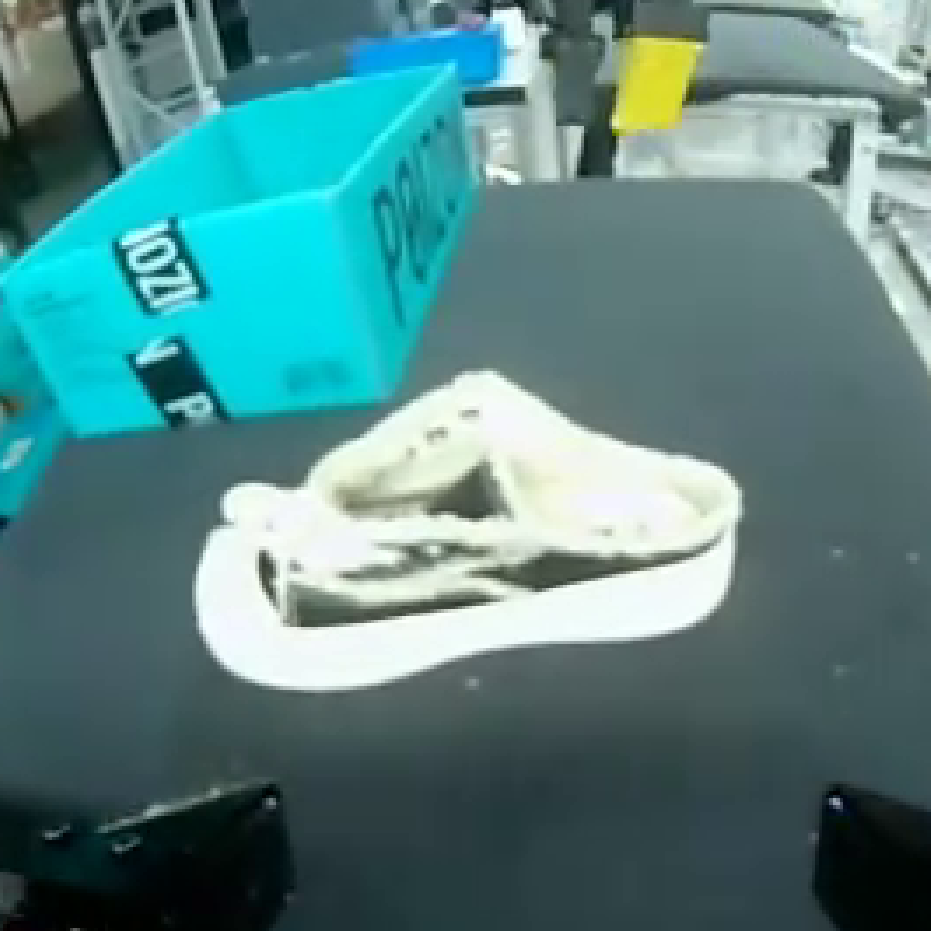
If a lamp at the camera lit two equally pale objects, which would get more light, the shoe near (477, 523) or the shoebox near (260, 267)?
the shoe
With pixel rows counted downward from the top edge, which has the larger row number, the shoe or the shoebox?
the shoe
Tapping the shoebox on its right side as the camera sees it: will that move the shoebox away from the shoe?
yes
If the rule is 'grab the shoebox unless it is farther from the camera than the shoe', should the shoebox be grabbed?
no
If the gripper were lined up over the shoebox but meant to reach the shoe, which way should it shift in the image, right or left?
right
